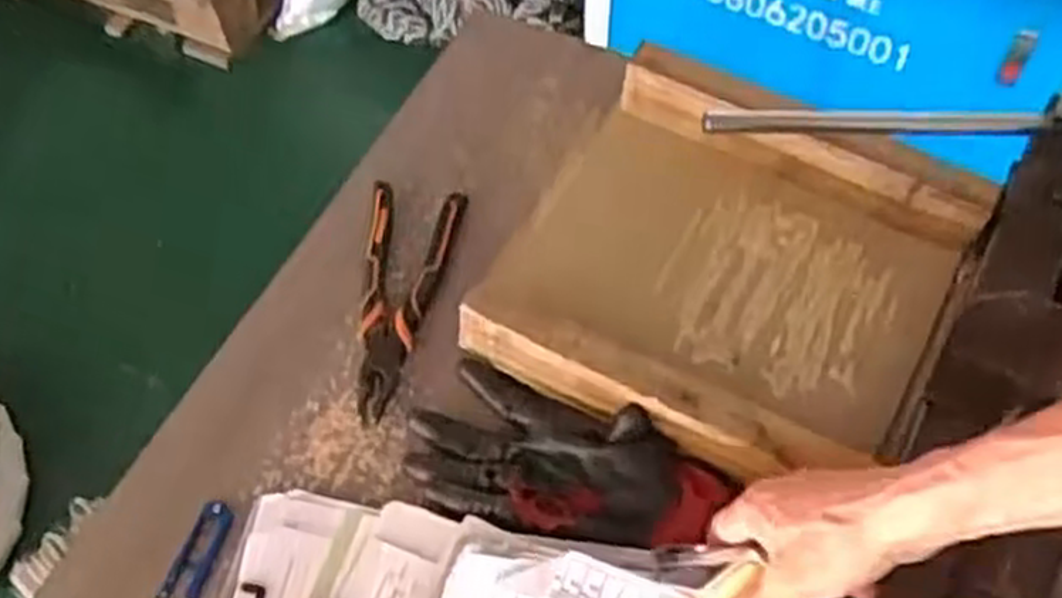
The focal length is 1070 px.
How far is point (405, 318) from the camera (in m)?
0.75
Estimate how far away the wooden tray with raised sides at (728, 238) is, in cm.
72.1
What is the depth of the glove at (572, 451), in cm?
67.8
